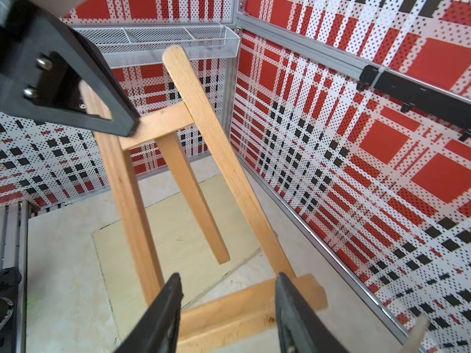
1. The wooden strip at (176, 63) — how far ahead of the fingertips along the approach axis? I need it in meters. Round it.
About 0.11 meters.
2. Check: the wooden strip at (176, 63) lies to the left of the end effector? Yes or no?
Yes.
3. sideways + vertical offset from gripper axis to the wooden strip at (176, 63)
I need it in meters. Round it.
0.04 meters to the left, 0.09 meters up.
